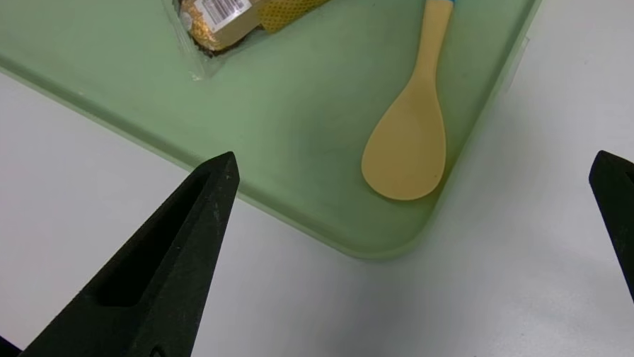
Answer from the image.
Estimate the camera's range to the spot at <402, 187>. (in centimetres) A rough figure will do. 23
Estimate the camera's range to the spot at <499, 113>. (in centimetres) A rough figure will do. 23
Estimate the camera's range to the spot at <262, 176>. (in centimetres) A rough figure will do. 26
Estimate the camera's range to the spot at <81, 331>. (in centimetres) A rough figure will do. 7
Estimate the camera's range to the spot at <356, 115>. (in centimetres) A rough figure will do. 25
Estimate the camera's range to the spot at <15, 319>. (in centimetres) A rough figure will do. 29
